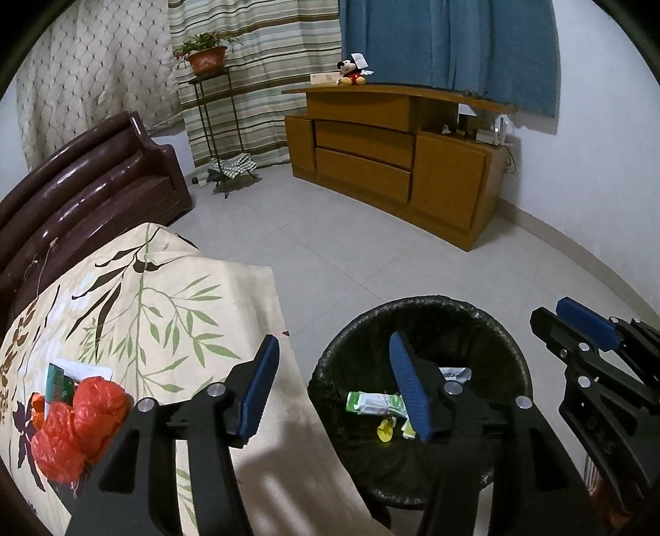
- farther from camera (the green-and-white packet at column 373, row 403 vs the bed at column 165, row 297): The green-and-white packet.
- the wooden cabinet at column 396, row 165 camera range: 1.101 m.
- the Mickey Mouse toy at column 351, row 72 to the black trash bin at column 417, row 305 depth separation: 0.764 m.
